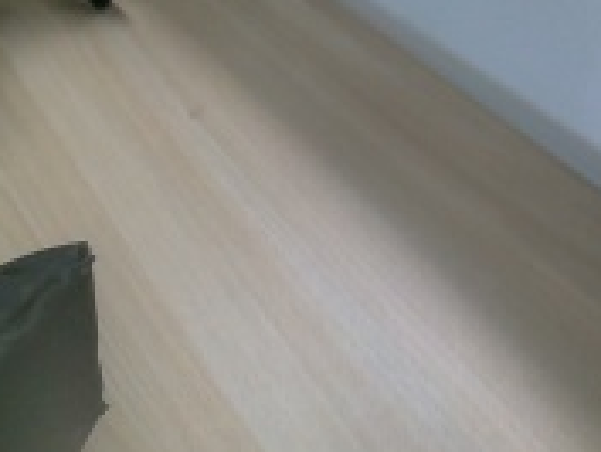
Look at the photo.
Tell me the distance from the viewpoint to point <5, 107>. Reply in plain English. 0.276 m or so.
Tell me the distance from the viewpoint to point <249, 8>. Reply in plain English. 0.290 m or so.
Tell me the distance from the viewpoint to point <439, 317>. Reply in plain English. 0.179 m or so.
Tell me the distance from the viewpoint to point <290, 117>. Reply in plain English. 0.242 m or so.
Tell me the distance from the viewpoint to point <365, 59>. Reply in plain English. 0.254 m or so.
